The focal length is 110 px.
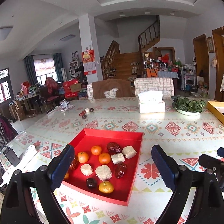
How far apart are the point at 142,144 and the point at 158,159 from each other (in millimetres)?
268

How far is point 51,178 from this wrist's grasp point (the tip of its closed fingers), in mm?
85

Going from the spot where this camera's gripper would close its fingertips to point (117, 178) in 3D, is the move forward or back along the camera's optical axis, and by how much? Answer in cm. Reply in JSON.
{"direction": "forward", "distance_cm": 9.6}

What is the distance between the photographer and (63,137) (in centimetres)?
43.6

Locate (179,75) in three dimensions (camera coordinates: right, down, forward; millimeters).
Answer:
(2628, -1453, 3381)

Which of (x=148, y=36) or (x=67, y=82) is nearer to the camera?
(x=67, y=82)

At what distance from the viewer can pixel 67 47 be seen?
577.0cm

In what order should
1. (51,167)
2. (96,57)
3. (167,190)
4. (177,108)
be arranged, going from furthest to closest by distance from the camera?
(96,57)
(177,108)
(167,190)
(51,167)

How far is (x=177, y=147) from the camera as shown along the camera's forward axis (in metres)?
0.28

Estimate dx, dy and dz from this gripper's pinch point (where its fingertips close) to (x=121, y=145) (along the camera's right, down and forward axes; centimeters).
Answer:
(3.0, 7.2, 21.3)

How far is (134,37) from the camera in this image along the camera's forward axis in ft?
13.76

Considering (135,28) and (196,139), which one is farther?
(135,28)

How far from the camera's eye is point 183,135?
325 millimetres

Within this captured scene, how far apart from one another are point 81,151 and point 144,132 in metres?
0.24

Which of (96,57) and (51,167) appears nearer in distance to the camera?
(51,167)

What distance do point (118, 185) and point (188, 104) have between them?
1.666ft

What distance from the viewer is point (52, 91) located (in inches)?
127.77

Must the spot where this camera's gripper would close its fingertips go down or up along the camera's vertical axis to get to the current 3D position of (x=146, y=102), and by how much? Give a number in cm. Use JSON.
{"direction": "up", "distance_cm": 8.9}

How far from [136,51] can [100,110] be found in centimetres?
491.7

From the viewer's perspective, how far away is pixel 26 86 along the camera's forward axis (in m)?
3.08

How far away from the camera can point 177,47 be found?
3.47m

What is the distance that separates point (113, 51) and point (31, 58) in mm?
4490

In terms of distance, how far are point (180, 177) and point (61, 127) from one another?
576 mm

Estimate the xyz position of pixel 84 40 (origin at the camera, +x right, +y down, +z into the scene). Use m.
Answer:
(-0.740, -1.944, 2.309)

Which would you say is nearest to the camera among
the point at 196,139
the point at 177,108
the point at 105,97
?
the point at 196,139

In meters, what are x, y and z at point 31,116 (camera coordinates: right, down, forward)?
(-3.013, 0.142, 3.104)

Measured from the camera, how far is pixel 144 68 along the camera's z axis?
2.69 meters
